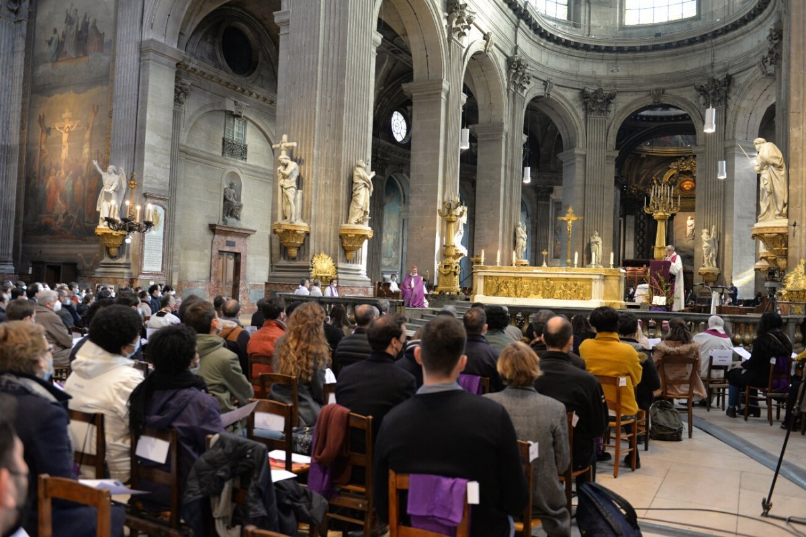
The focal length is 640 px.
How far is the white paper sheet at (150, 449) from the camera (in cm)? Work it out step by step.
Endpoints: (136, 444), (168, 453)
Actual span ≈ 15.8 cm
Apparent span = √((168 − 136)² + (453 − 444)²) = 33 px
Distance from the camera = focal length × actual span ÷ apparent span = 640 × 15.8 ÷ 33 = 306.4 cm
